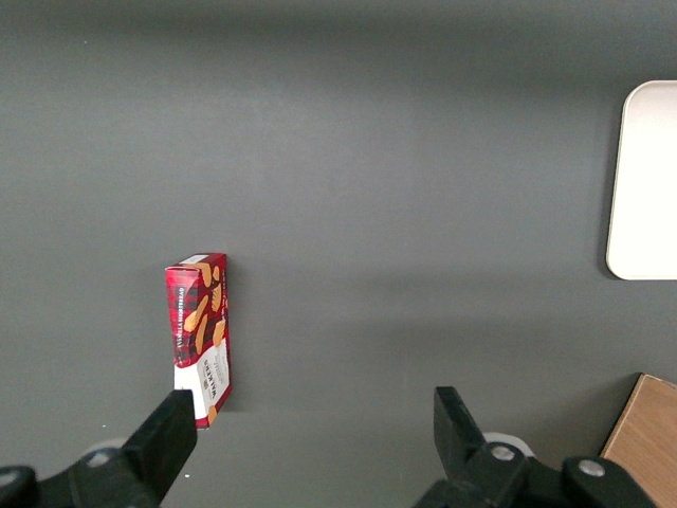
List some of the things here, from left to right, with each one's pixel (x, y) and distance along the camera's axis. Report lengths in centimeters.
1. red cookie box: [196, 286], 45.6 cm
2. white plastic tray: [642, 245], 55.1 cm
3. brown wooden block: [643, 440], 53.8 cm

